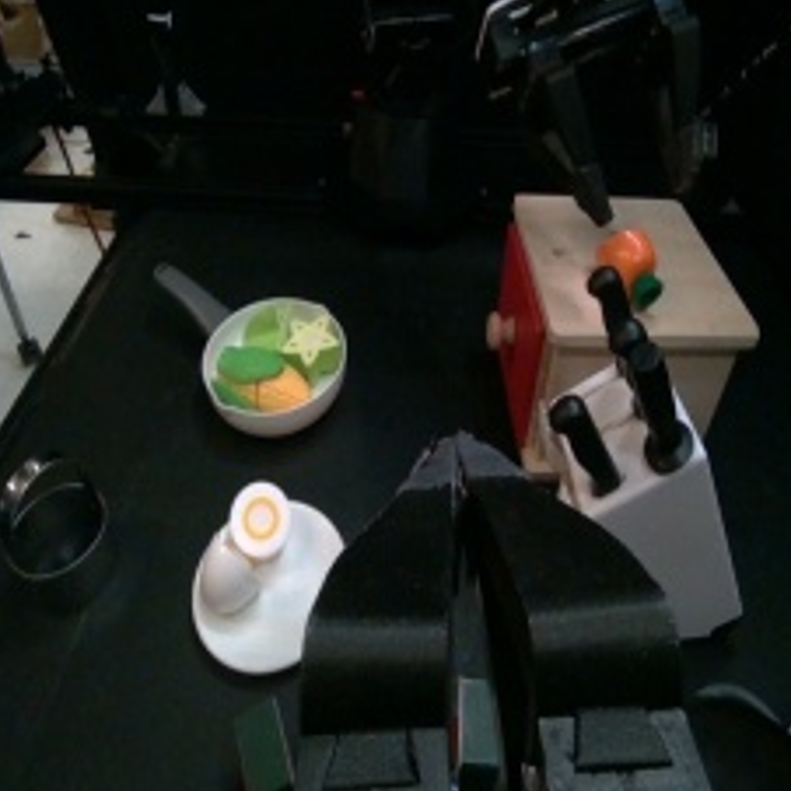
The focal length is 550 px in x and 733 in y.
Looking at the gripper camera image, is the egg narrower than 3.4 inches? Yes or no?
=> Yes
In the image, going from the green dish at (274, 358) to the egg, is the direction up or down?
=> Down
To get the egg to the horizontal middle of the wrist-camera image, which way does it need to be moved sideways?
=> Right
